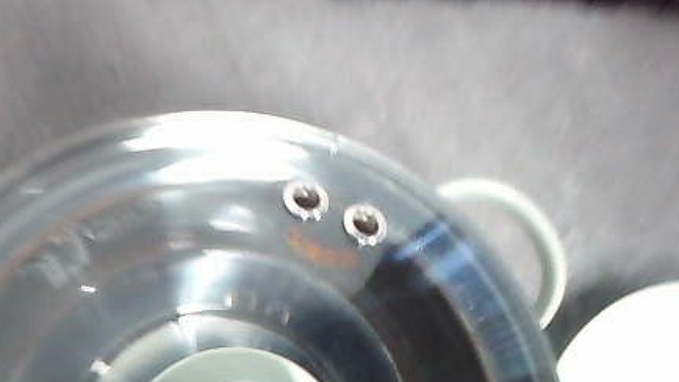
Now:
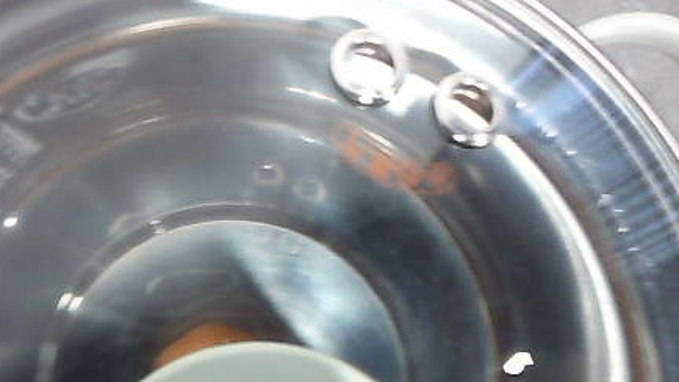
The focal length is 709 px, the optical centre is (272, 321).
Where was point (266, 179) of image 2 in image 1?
[242, 290]
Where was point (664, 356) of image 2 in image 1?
out of view
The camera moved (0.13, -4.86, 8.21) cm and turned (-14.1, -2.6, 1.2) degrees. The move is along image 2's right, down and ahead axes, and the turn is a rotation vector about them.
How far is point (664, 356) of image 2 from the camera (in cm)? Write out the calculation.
Same point in image 1: out of view, so can't triangulate
Depth by eye ~ 17.9 cm
